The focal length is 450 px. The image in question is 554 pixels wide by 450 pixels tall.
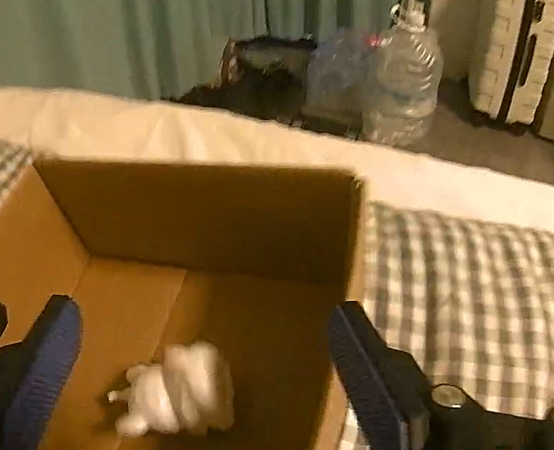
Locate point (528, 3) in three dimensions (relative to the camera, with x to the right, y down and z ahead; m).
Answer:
(0.984, -0.785, 1.328)

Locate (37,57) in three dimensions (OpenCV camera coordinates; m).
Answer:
(-0.595, -0.421, 0.947)

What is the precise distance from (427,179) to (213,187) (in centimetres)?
35.0

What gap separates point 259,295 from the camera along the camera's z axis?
1.068 feet

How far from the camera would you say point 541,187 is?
0.538 metres

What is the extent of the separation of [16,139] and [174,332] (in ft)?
1.520

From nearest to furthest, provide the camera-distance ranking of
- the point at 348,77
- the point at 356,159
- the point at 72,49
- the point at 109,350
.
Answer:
the point at 109,350
the point at 356,159
the point at 72,49
the point at 348,77

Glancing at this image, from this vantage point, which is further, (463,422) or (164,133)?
(164,133)

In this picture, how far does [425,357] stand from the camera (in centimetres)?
28.6

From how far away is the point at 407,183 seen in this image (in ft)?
1.725

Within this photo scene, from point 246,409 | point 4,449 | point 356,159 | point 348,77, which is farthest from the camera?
point 348,77

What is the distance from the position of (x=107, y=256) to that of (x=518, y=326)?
1.085 feet

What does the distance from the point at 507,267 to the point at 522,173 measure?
1.503 metres

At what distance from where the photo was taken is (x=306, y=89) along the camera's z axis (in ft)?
6.085

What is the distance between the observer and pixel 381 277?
0.332 m

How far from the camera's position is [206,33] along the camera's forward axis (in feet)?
5.808

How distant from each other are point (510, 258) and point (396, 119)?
4.508ft

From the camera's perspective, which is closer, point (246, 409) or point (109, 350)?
point (246, 409)

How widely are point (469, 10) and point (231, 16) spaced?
3.870ft

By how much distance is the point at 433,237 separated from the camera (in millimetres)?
353

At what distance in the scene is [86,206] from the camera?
0.308 metres

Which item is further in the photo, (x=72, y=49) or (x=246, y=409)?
(x=72, y=49)

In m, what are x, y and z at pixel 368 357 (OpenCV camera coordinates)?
(0.021, 0.030, 0.095)
